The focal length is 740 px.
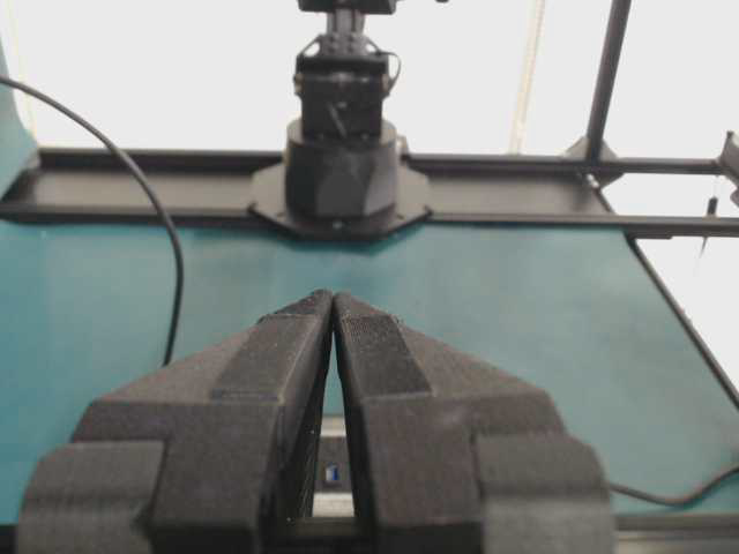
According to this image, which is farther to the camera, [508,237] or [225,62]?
[225,62]

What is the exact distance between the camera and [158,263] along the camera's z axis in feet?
2.199

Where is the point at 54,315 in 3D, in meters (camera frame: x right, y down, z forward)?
(-0.246, 0.035, 0.598)

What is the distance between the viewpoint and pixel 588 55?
3.411ft

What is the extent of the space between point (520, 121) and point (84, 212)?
2.187 feet

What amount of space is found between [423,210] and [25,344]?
0.381m

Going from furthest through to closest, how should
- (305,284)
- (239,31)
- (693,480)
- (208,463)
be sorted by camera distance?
(239,31), (305,284), (693,480), (208,463)

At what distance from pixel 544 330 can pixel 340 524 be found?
550mm

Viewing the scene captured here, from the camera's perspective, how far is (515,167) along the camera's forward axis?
85.8 centimetres

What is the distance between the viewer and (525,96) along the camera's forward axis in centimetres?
109.1

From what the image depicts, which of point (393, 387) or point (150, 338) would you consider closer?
point (393, 387)

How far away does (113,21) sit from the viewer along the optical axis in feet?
3.411

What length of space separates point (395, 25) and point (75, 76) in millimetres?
479

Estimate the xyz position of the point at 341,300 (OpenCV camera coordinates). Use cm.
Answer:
(-0.2, 0.5, 11.9)

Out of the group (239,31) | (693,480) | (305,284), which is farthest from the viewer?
(239,31)

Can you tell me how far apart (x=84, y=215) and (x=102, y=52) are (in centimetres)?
44.0

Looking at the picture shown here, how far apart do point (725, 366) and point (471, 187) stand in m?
0.345

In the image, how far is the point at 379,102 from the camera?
65.0 centimetres

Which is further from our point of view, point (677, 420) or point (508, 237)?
point (508, 237)

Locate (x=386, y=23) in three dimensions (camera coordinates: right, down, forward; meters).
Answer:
(0.043, -0.354, 1.045)

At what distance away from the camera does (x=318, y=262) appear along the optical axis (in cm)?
67.4

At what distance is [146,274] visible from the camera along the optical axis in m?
0.654

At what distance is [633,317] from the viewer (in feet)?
2.011
